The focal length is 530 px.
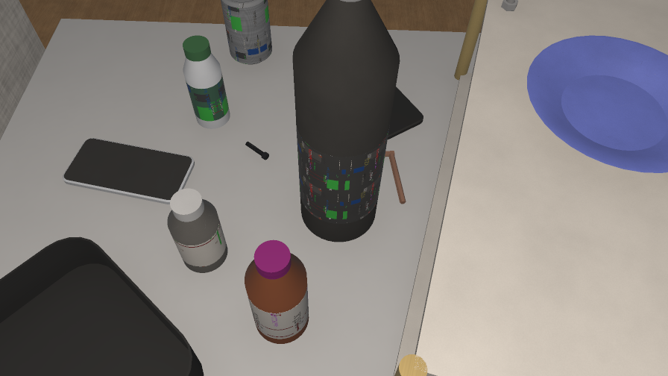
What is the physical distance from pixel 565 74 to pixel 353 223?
25.3cm

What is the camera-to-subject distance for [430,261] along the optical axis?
0.579 meters

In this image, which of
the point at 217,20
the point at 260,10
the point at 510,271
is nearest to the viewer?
the point at 510,271

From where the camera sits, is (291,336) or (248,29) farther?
(248,29)

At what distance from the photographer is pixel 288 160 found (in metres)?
0.667

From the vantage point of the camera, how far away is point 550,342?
31.9 centimetres

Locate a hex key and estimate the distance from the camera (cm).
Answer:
[396, 176], 64.8 cm

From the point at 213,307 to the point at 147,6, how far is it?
1626 millimetres

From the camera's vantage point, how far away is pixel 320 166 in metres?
0.494

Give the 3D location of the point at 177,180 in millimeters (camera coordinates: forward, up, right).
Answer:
(635, 8, -187)

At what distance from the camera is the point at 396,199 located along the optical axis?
63.6 cm

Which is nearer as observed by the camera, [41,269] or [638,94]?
[638,94]

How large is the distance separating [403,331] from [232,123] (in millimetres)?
348

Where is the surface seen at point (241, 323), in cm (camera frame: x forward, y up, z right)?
(54.5, -13.9, -9.4)

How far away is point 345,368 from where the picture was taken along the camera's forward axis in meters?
0.521

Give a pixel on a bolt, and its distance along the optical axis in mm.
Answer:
(258, 151), 666 mm

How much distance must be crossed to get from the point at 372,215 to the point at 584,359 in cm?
30.7

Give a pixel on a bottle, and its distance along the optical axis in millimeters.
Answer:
(197,231), 515 millimeters

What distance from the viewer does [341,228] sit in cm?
57.7

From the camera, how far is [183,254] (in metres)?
0.549
